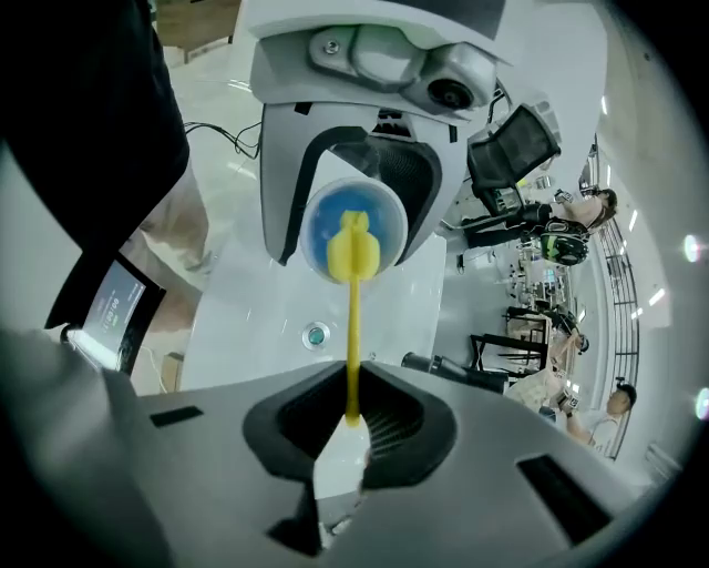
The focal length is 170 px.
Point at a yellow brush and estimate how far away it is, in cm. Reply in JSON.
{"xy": [352, 249], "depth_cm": 12.8}
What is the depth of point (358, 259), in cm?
12.7
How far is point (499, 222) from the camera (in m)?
1.09
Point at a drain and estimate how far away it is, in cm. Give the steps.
Pixel: (316, 334)
Opposite edges: (316, 322), (316, 350)
Size in the image = 350 - 322 = 28 px
Physical size ≈ 4.2 cm
Distance from the camera = focal length · physical size / size in the image = 170 · 4.2 / 28 = 25.5 cm
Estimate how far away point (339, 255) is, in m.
0.13
